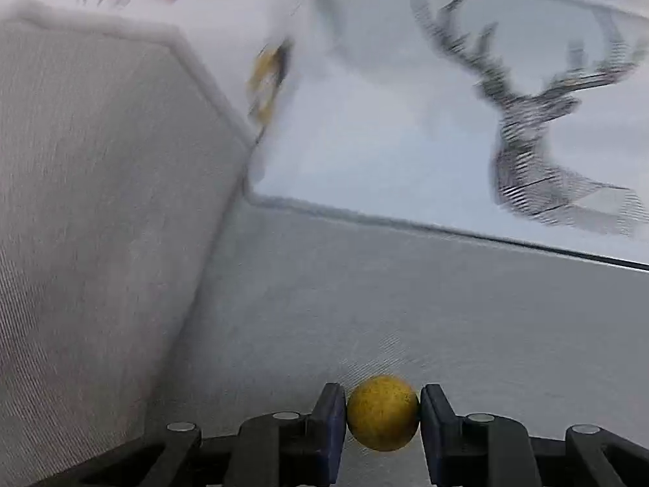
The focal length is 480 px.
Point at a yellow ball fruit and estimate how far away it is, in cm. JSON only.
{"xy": [383, 405], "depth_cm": 13.9}
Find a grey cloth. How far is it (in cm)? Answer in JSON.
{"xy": [59, 174], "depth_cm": 14.6}
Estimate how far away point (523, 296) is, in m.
0.280
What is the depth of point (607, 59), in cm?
33.5
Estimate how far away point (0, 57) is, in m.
0.142
